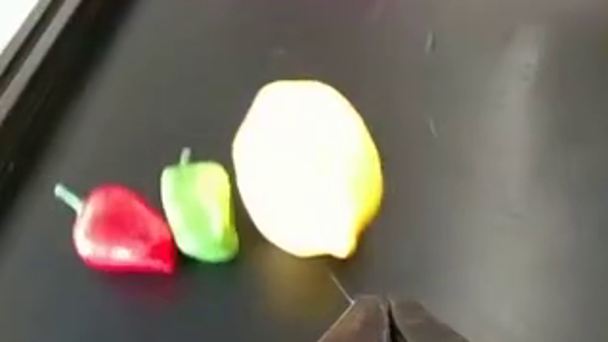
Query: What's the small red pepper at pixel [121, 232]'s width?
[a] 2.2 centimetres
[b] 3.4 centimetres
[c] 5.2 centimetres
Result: b
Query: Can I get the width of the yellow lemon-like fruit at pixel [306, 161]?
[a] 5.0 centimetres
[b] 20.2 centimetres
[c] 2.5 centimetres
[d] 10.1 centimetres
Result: a
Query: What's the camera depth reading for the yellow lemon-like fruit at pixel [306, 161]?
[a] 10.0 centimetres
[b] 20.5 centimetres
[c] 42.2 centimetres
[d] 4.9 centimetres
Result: b
